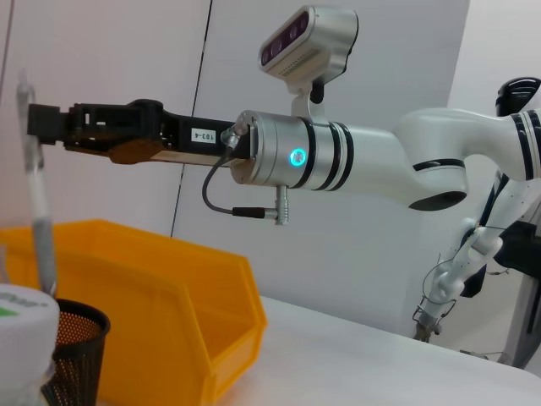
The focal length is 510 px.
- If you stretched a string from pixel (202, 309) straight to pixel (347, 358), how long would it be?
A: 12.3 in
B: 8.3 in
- B
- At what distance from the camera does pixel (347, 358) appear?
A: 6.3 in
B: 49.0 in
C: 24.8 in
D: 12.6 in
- C
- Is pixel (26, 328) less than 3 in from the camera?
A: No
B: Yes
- A
